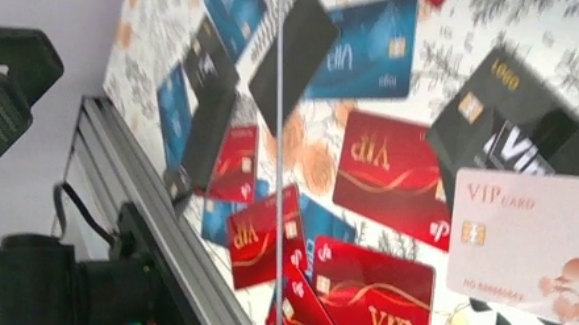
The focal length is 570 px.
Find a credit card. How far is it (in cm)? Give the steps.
Position in the image: (365, 70)
Endpoints: (360, 4), (360, 99)
Size in the image = 99 − 4 = 95 px
Physical size ≈ 5.3 cm
Depth = focal length × physical size / size in the image = 570 × 5.3 / 95 = 31.8 cm
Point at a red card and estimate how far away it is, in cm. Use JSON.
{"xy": [373, 286], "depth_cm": 28.9}
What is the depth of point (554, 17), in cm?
22.0
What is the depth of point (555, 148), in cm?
21.5
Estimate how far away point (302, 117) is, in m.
0.347
